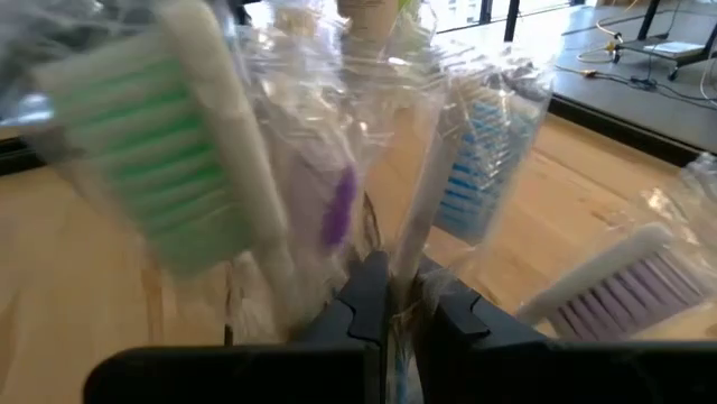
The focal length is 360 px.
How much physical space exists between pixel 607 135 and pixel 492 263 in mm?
271

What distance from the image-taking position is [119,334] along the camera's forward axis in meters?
0.25

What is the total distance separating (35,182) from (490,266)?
20.23 inches

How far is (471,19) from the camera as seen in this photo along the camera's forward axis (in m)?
3.67

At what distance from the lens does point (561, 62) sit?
3068 mm

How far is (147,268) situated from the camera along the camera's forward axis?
30.3cm

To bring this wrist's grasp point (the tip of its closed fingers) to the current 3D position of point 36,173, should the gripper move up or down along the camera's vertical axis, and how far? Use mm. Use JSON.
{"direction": "up", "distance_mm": 53}

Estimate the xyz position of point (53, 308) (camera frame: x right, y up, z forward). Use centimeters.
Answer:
(-24.0, -8.2, 27.5)

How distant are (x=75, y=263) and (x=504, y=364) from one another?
1.253 feet

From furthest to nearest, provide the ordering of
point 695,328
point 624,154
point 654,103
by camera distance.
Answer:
point 654,103
point 624,154
point 695,328

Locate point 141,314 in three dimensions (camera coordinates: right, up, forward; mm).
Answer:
(-166, -84, 265)

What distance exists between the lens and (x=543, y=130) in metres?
0.45

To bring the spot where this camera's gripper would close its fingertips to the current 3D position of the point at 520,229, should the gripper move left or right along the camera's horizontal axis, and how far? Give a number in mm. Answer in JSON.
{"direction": "right", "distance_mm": 124}

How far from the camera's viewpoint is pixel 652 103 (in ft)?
7.74

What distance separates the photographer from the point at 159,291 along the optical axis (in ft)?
0.93

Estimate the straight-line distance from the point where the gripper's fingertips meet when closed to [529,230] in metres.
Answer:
0.24

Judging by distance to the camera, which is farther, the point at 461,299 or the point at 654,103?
the point at 654,103

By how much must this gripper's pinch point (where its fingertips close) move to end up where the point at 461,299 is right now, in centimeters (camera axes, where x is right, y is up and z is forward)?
(0.9, -0.1, -3.6)

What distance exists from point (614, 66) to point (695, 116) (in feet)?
2.90

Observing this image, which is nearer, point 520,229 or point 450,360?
point 450,360

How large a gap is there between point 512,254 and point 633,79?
3.15m

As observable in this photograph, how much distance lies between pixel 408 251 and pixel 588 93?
3.04m

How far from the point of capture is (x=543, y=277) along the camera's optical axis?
10.67 inches

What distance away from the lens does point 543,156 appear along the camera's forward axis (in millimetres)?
405

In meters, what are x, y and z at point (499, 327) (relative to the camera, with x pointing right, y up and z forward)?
(0.023, -0.022, 0.062)

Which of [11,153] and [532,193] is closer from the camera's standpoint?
[532,193]

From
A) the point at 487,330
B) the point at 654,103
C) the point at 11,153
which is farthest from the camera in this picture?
the point at 654,103
